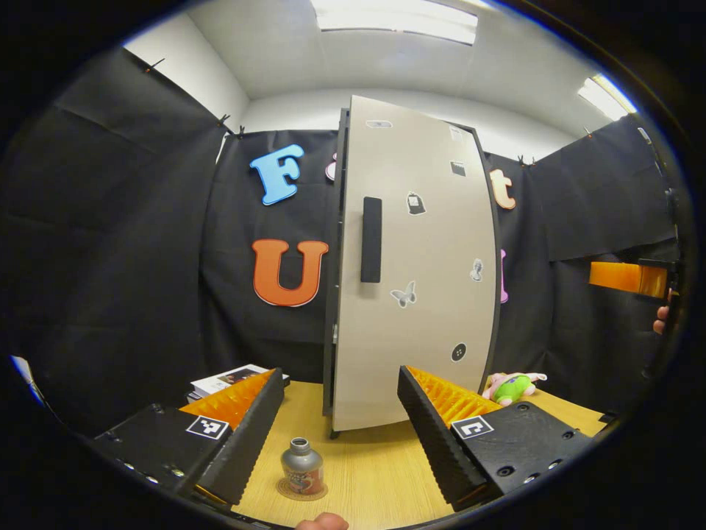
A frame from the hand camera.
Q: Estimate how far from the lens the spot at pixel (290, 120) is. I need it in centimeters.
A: It's roughly 161.2 cm from the lens.
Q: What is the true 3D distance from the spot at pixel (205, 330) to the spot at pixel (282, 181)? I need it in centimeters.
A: Roughly 85.3 cm.
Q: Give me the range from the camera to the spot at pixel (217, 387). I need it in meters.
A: Maybe 0.463 m.
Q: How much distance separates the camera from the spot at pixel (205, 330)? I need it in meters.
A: That's 0.833 m.
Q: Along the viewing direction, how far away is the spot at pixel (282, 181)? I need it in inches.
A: The camera is 40.3 in from the spot at pixel (282, 181).
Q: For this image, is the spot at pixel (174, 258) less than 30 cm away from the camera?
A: No
